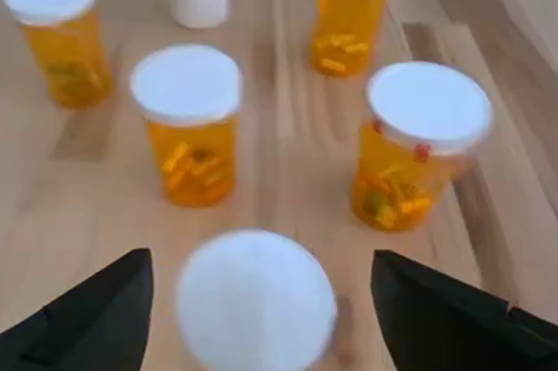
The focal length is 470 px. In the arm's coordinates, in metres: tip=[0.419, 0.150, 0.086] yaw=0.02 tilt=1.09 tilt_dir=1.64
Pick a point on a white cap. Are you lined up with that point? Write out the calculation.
White cap: at (256, 308)
Spot straight below the gripper: (271, 316)
Gap right in the picture ≈ -0.005 m
Gap up in the picture ≈ 0.002 m
Picture right, in the arm's axes = (cos(yaw), sin(yaw)) = (cos(0.02), sin(0.02)) = (1.000, 0.020)
Picture up, in the arm's axes = (-sin(yaw), cos(yaw)) = (-0.020, 1.000)
Move = gap right · picture right + gap up · picture up = -0.005 · (1.000, 0.020) + 0.002 · (-0.020, 1.000) = (-0.005, 0.002) m
Target = tip + move = (0.419, 0.150) + (-0.005, 0.002) = (0.414, 0.152) m
Length of the move = √((-0.005)² + 0.002²) = 0.005 m
Lined up (within 0.02 m)? 0.005 < 0.02, so yes
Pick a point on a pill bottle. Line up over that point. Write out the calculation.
Pill bottle: at (425, 129)
Spot straight below the gripper: (271, 316)
Gap right in the picture ≈ 0.060 m
Gap up in the picture ≈ 0.070 m
Picture right, in the arm's axes = (cos(yaw), sin(yaw)) = (cos(0.02), sin(0.02)) = (1.000, 0.020)
Picture up, in the arm's axes = (-sin(yaw), cos(yaw)) = (-0.020, 1.000)
Move = gap right · picture right + gap up · picture up = 0.060 · (1.000, 0.020) + 0.070 · (-0.020, 1.000) = (0.059, 0.071) m
Target = tip + move = (0.419, 0.150) + (0.059, 0.071) = (0.478, 0.221) m
Length of the move = √(0.059² + 0.071²) = 0.092 m
Already lined up (within 0.02 m)? 0.092 ≥ 0.02, so no
